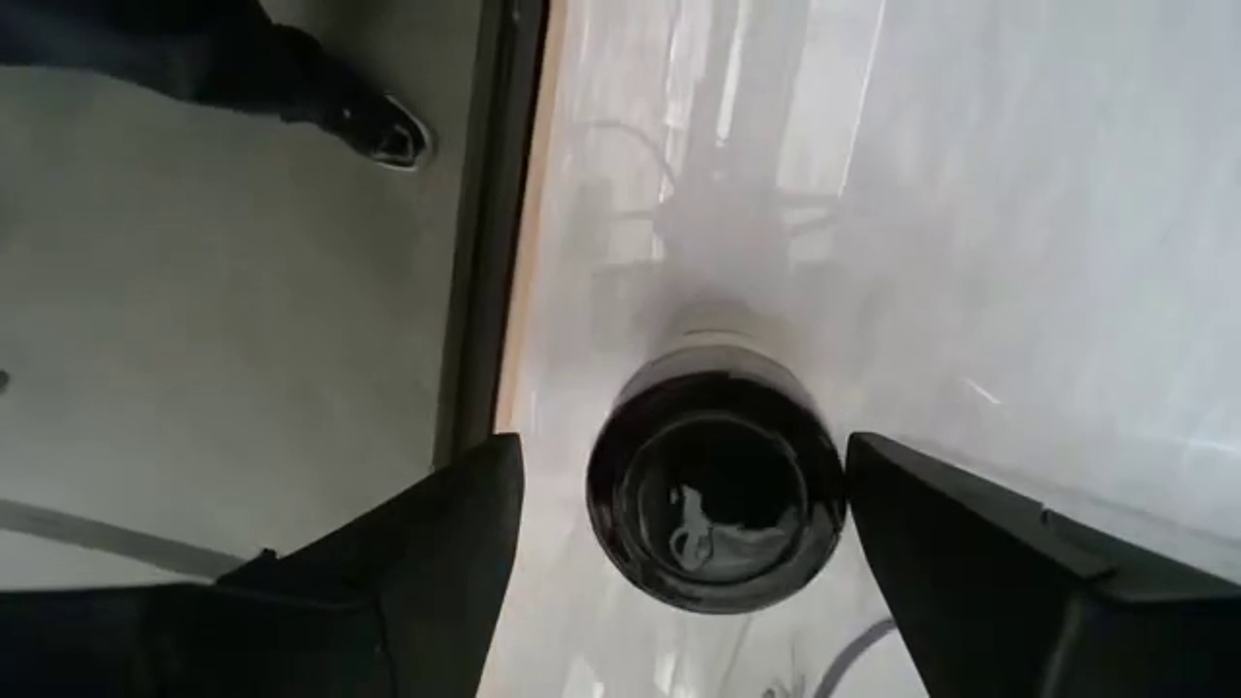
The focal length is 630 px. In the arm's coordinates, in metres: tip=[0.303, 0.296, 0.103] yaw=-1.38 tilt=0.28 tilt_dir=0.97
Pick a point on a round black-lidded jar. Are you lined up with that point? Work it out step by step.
Round black-lidded jar: at (712, 475)
Where the gripper would land: (694, 458)
Offset right in the image ≈ 0.004 m
Offset up in the image ≈ -0.002 m
Image right, in the arm's axes = (cos(yaw), sin(yaw)) = (cos(-1.38), sin(-1.38)) = (0.190, -0.982)
Image up, in the arm's axes = (-sin(yaw), cos(yaw)) = (0.982, 0.190)
Move = offset right × image right + offset up × image up = 0.004 × (0.190, -0.982) + (-0.002) × (0.982, 0.190) = (-0.001, -0.004) m
Target = tip + move = (0.303, 0.296) + (-0.001, -0.004) = (0.302, 0.292) m
Distance to move = √((-0.001)² + (-0.004)²) = 0.004 m
Lined up (within 0.02 m)? 0.004 < 0.02, so yes
